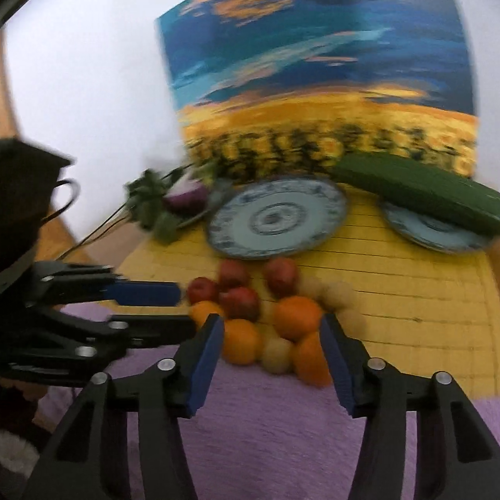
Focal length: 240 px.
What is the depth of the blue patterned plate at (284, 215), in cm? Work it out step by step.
Physical size ≈ 17.0 cm
Edge pixels: (207, 233), (346, 202)
Size in the image = sqrt((346 - 207)^2 + (233 - 202)^2) = 142 px
Depth = focal length * physical size / size in the image = 240 * 17.0 / 142 = 28.7 cm
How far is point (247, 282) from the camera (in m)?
0.206
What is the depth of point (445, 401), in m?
0.050
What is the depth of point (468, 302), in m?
0.147
